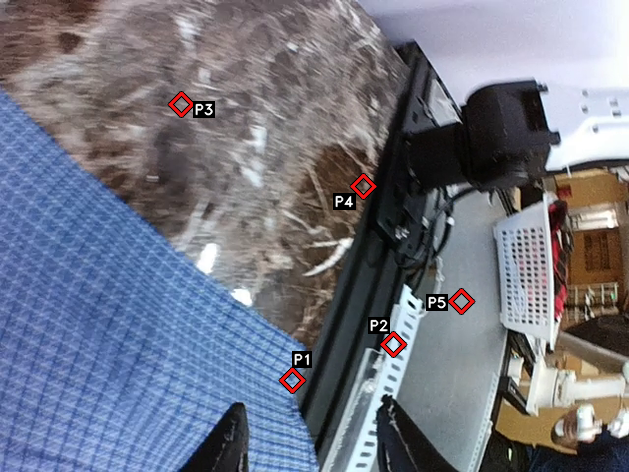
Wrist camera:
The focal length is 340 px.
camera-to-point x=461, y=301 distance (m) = 0.41
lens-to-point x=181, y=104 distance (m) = 0.18
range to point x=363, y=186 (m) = 0.29
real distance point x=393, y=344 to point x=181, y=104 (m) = 0.26
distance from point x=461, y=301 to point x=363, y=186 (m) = 0.24
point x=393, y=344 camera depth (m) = 0.29
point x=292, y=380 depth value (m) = 0.21
